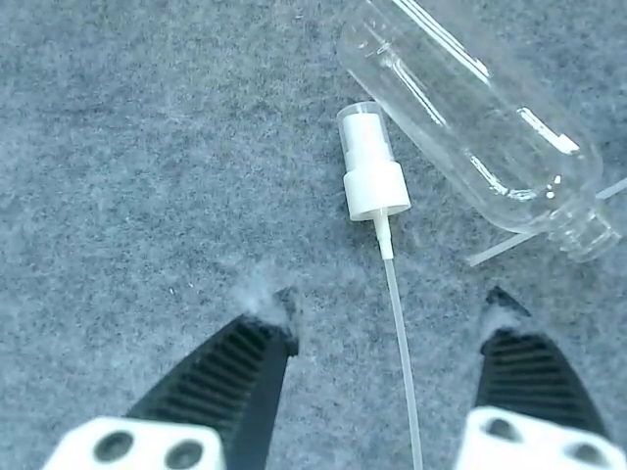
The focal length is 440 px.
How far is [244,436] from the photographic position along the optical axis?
87 mm

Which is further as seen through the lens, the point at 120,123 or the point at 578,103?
the point at 120,123

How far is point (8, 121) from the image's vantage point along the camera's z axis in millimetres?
204

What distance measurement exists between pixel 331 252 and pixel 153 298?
0.08m

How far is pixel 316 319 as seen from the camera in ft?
0.57

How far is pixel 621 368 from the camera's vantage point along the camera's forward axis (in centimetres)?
15.9

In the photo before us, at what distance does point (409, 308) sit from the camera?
17.1 centimetres

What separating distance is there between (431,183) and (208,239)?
3.71 inches

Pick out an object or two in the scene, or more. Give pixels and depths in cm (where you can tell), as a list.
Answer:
- uncapped clear plastic bottle (470, 127)
- long dip tube (376, 176): 16.0 cm

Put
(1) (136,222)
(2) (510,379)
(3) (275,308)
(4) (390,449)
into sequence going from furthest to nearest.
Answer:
(1) (136,222)
(4) (390,449)
(3) (275,308)
(2) (510,379)

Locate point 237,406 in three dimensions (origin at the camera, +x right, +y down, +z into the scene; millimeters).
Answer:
(-15, 35, 89)

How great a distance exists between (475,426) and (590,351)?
0.12 meters

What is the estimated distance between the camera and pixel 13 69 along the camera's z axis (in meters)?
0.21

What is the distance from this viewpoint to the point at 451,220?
17.2 cm

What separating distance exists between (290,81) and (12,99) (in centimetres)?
13.1

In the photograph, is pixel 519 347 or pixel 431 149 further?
pixel 431 149

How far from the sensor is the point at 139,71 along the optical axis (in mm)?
197

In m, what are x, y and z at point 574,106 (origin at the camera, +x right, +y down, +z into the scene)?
(0.100, -0.049, 0.171)
